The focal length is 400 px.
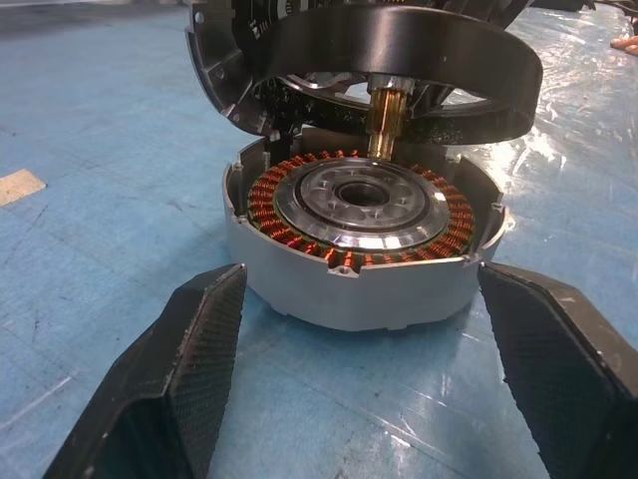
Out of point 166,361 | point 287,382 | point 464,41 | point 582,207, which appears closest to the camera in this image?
point 166,361

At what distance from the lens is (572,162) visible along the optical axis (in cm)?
24.1

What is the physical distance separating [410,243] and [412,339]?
34mm

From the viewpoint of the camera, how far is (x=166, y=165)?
0.676 feet

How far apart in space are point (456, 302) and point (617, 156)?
22.0 cm

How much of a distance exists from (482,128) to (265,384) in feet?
0.378

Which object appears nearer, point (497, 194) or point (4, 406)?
point (4, 406)

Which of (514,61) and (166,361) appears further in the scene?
(514,61)

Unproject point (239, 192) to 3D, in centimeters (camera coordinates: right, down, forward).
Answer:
(-2.8, -1.8, 13.7)

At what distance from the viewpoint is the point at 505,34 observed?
0.291ft

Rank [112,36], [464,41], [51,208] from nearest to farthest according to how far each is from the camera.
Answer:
[464,41] < [51,208] < [112,36]

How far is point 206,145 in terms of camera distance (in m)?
0.228

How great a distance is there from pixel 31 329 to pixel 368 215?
0.366 feet

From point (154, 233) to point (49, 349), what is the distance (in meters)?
0.059

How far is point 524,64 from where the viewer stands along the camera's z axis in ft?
0.313

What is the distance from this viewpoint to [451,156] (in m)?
0.154

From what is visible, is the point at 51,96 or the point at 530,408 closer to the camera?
the point at 530,408

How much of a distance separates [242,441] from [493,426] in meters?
0.069

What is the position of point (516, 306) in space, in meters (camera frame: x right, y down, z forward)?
(0.042, 0.014, 0.084)

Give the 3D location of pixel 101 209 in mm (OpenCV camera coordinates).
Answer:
(-97, -15, 172)

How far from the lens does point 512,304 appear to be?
0.283 ft

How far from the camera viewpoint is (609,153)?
0.255m

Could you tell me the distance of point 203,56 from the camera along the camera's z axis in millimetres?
115
